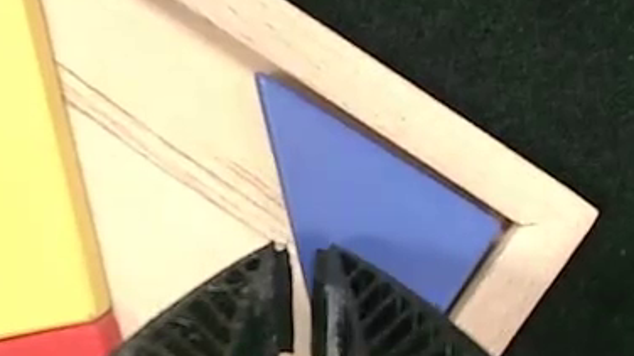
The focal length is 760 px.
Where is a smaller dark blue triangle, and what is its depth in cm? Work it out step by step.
Location: (371, 206)
Opposite edges: (304, 275), (383, 147)
Size in pixels = sqrt((383 - 304)^2 + (275 - 147)^2) = 150 px
True size: about 2.6 cm
Distance = focal length * true size / size in pixels = 760 * 2.6 / 150 = 13.2 cm
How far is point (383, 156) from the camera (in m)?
0.133
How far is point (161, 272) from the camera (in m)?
0.137
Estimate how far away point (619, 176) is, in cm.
13.9
